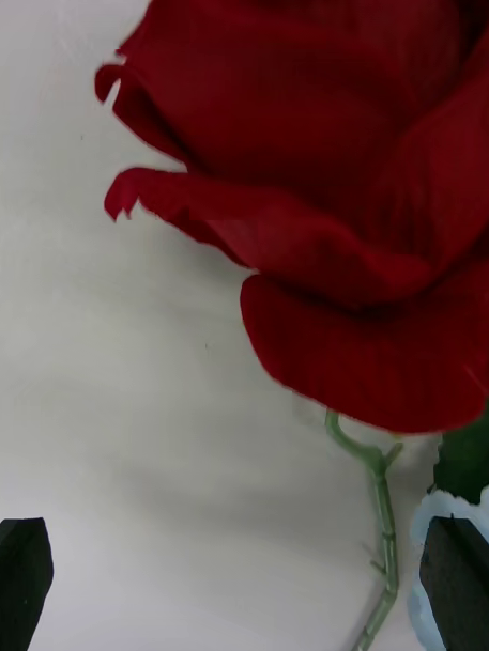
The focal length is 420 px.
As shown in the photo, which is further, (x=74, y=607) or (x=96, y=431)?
(x=74, y=607)

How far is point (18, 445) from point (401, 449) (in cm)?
14.2

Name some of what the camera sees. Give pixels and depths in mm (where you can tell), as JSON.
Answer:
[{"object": "stem", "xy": [384, 515], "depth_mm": 163}, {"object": "red flower", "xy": [327, 196]}]

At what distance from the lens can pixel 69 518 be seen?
172 mm

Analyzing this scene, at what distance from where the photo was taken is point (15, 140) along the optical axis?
0.368ft

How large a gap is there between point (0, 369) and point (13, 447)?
0.035 metres

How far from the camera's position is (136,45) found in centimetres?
9.7

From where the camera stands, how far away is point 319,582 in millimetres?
182

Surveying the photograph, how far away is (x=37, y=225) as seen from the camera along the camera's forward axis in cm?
12.2

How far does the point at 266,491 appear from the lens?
161mm

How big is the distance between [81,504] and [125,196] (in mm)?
125

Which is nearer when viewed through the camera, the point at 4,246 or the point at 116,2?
the point at 116,2

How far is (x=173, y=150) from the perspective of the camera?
10.6 cm

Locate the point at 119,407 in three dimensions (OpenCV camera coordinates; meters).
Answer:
(-0.044, 0.029, 0.148)

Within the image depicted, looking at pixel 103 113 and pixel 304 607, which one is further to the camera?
pixel 304 607

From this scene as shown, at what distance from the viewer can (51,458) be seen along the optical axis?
159 mm

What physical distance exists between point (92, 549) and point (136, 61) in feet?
0.605

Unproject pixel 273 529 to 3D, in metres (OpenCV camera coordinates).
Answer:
(0.012, 0.083, 0.170)
